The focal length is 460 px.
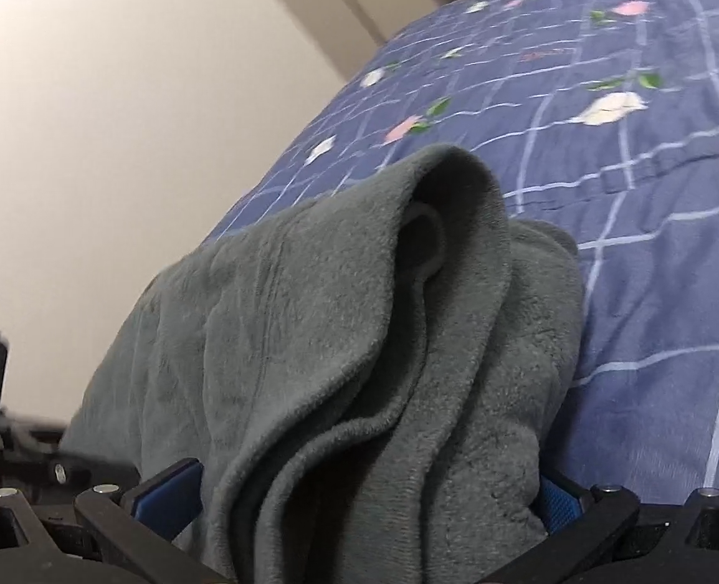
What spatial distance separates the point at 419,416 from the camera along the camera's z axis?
10.1cm

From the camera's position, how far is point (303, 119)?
1729 mm

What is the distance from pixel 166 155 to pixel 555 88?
1278 millimetres

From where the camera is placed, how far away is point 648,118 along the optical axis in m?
0.227

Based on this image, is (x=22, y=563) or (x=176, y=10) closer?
(x=22, y=563)

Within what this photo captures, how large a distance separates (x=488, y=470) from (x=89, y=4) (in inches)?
66.72

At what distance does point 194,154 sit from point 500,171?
1.327 meters

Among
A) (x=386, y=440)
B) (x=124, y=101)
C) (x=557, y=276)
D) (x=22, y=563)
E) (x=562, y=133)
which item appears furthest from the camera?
(x=124, y=101)

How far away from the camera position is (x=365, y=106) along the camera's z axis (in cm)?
62.1

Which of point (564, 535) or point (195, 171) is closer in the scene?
point (564, 535)

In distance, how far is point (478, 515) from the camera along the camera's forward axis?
0.091 meters

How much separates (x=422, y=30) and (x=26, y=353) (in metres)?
1.219

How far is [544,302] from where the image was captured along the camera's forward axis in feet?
0.394

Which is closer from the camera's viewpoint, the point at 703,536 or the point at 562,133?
the point at 703,536

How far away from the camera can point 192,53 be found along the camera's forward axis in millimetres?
1400

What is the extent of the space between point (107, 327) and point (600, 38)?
4.202ft

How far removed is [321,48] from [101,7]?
0.941 m

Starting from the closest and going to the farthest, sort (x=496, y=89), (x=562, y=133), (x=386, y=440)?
(x=386, y=440) → (x=562, y=133) → (x=496, y=89)

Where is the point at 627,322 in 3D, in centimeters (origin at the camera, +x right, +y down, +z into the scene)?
(9.9, 0.9, 15.3)

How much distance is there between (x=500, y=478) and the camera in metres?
0.094

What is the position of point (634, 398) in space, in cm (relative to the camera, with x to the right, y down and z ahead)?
(8.9, 3.2, 13.0)

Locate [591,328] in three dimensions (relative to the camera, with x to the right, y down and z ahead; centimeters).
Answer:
(9.0, 1.2, 16.5)

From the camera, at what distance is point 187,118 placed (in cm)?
138.8
